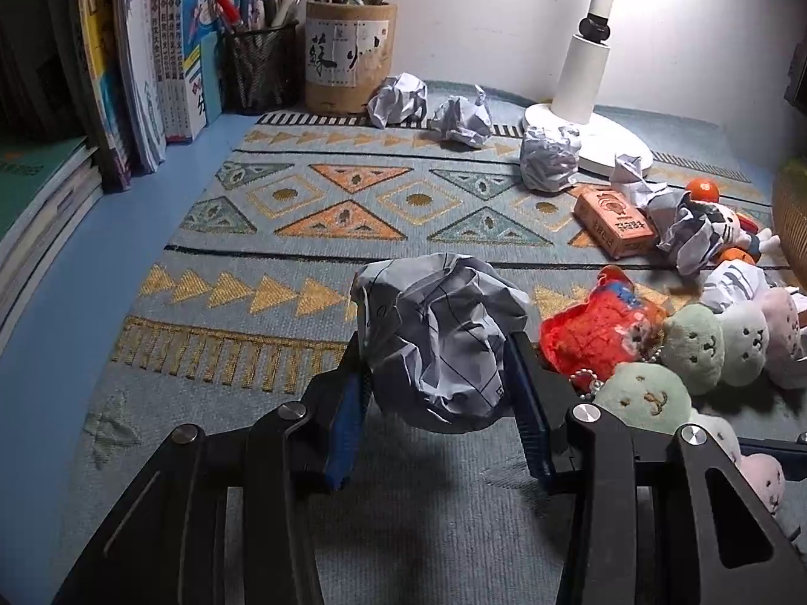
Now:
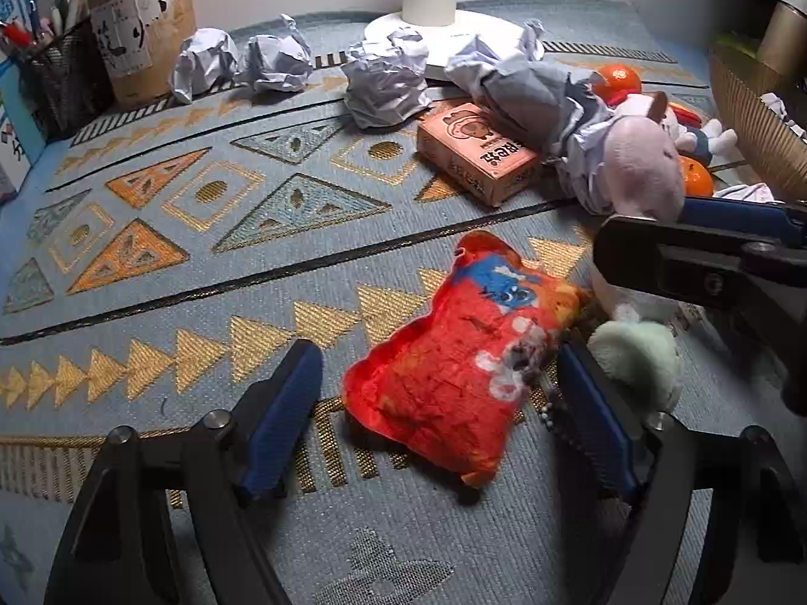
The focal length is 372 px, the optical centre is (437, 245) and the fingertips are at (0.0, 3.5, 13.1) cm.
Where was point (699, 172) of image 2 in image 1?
[749, 263]
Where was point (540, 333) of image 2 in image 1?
[648, 324]
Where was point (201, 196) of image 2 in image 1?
[411, 201]
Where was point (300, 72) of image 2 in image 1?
[484, 134]
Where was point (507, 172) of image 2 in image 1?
[629, 237]
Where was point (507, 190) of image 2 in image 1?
[624, 251]
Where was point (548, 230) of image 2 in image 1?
[647, 281]
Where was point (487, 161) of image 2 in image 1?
[618, 228]
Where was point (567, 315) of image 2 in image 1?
[661, 319]
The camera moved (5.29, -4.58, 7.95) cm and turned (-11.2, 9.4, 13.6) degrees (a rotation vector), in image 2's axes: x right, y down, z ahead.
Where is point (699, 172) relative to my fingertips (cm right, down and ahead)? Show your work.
In image 1: (749, 263)
Lens distortion: too large to triangulate
Depth ≈ 16.7 cm
Right of the camera ≈ 14.6 cm
Down from the camera ≈ -4.0 cm
From the fingertips = (right, down, depth) - fingertips = (14.6, -4.0, 16.7) - (0.0, 3.5, 13.1) = (14.6, -7.5, 3.6) cm
Is that point where the fingertips would close? no
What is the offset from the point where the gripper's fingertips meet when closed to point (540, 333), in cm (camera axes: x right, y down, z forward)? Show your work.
In image 1: (648, 324)
Lens distortion: large, but it has little effect on this depth
Corrected for the turn = (648, 324) rotated by (11.2, -9.4, -13.6) degrees = (576, 207)
Parallax in y = 207 - 333 = -126 px
Pixels from centre = 207 - 245 = -38 px
Depth = (focal length × move down - pixels from centre × move ahead) / parallax = (372 × (-4.58) - (-38) × 7.95) / (-126) = (-1703.76 - (-302.1)) / (-126) = -1401.66 / (-126) = 11.1 cm
Right of the camera = (x - centre x) × depth / focal length = (540 - 437) × 11.1 / 372 = 3.1 cm
Down from the camera = (y - centre y) × depth / focal length = (333 - 245) × 11.1 / 372 = 2.6 cm
From the fingertips = (right, down, depth) - fingertips = (3.1, 2.6, 11.1) - (0.0, 3.5, 13.1) = (3.1, -0.9, -2.0) cm
Is that point where the fingertips would close? maybe
